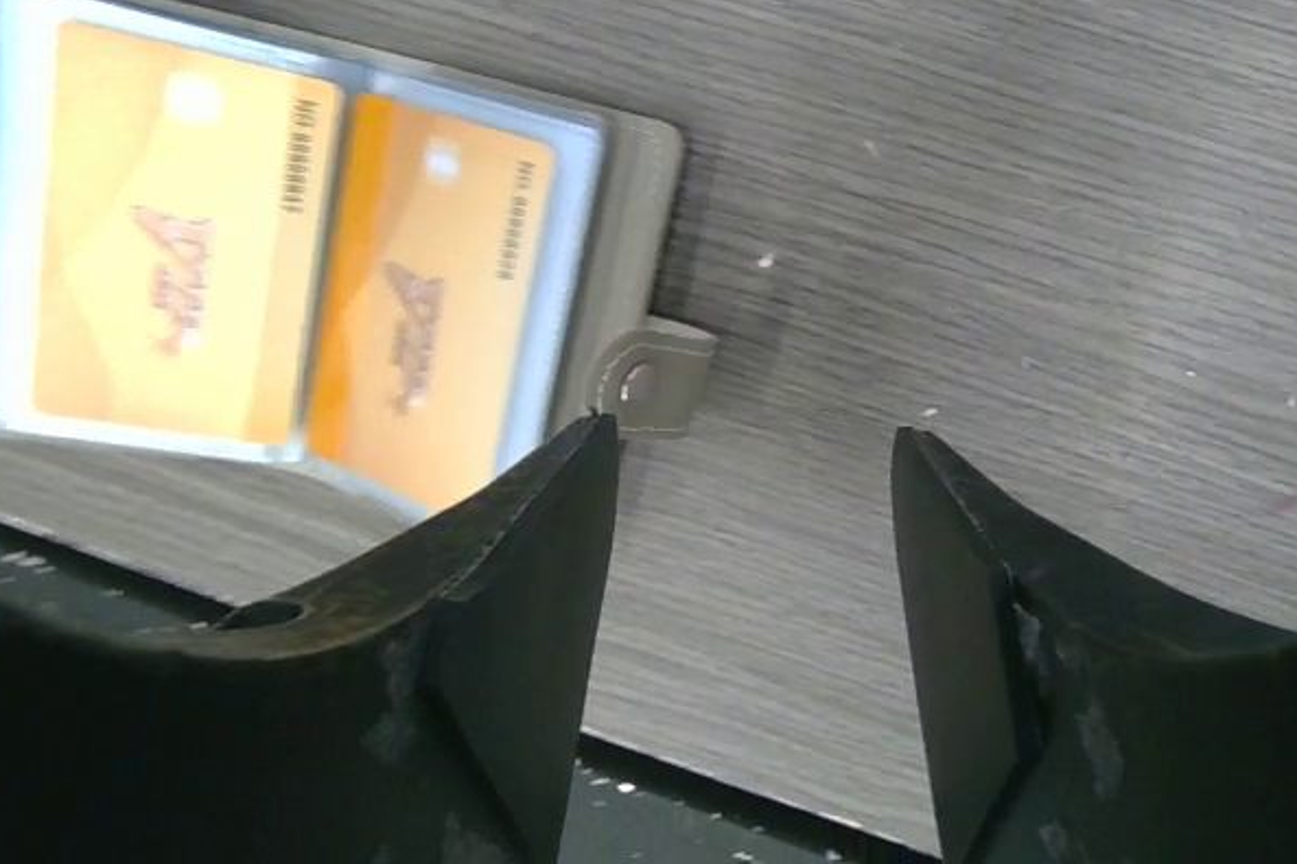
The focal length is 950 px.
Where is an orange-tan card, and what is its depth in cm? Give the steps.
Pixel: (189, 180)
Edge pixels: (150, 427), (202, 50)
Span in the image = sqrt((202 - 150)^2 + (427 - 50)^2) = 381 px
Physical span: about 8.4 cm
Distance = focal length * physical span / span in the image = 950 * 8.4 / 381 = 20.9 cm
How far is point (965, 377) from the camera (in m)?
0.209
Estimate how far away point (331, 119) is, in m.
0.201
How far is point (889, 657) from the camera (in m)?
0.224
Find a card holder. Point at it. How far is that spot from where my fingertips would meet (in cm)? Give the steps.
Where the fingertips would meet: pixel (744, 450), depth: about 14.9 cm
Card holder: pixel (361, 340), depth: about 21.2 cm
Forward = object depth - fingertip depth = 21.2 - 14.9 = 6.3 cm
Right of the fingertips: about -8.7 cm
Down from the fingertips: about -1.7 cm
Total distance = sqrt(forward^2 + right^2 + down^2) = sqrt(6.3^2 + (-8.7)^2 + (-1.7)^2) = 10.9 cm
